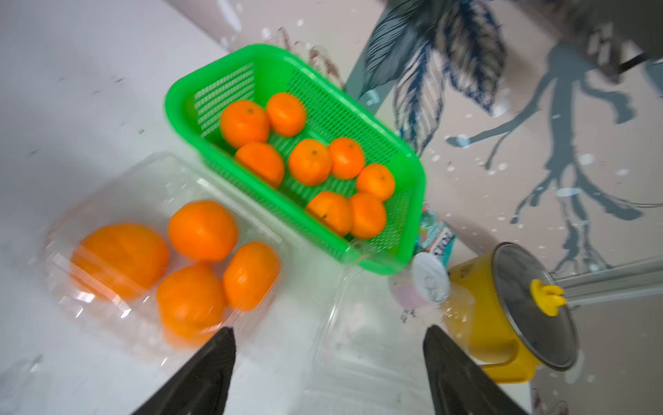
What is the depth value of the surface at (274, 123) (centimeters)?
41 centimeters, roughly.
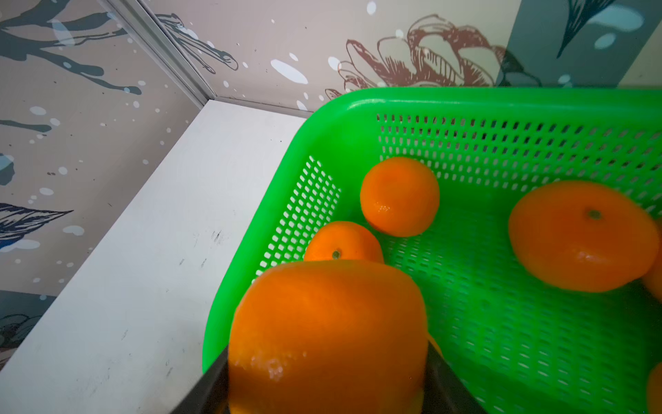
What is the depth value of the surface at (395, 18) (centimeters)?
24 centimeters, roughly.
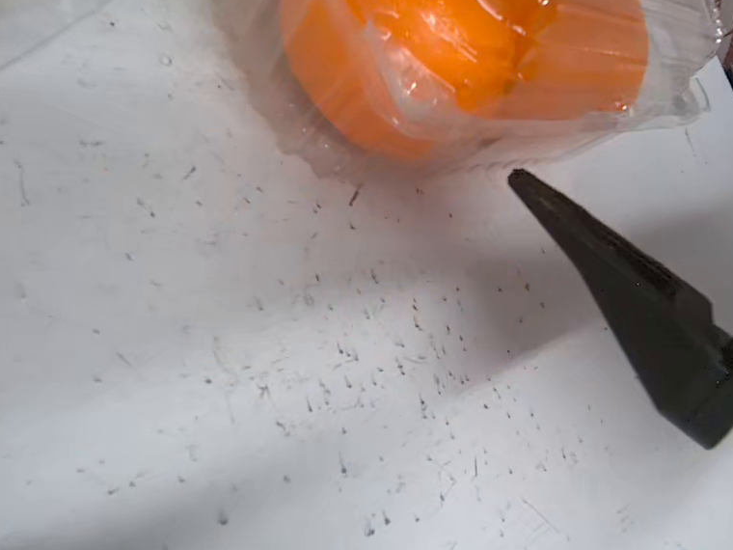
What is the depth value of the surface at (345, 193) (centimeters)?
22 centimeters, roughly.
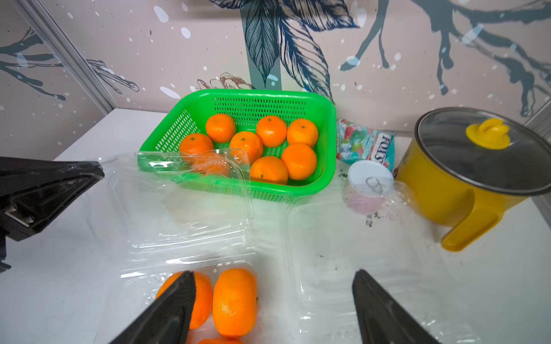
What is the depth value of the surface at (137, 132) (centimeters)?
58 centimeters, roughly.
